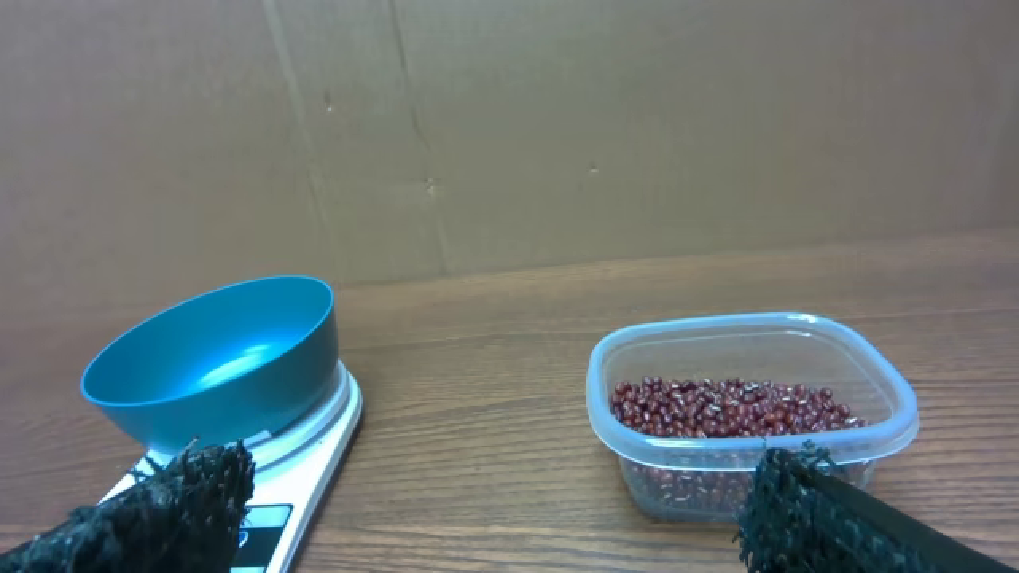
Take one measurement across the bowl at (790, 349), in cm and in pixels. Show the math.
Actual size ≈ 15.3 cm
Edges: (595, 432), (915, 397)
Size in pixels = √((915 − 595)² + (432 − 397)²) = 322 px
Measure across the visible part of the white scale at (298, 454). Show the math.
Actual size ≈ 6.0 cm
Edges: (245, 447), (326, 486)
Size in pixels = √((326 − 245)² + (486 − 447)²) = 90 px
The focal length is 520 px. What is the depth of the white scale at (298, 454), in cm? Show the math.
Distance from the camera = focal length × actual size ÷ size in pixels = 520 × 6.0 ÷ 90 = 34.7 cm
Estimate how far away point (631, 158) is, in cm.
57.0
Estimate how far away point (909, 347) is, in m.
0.392
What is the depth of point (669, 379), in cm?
34.3
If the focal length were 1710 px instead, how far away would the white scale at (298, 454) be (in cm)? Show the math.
Distance from the camera = focal length × actual size ÷ size in pixels = 1710 × 6.0 ÷ 90 = 114.0 cm
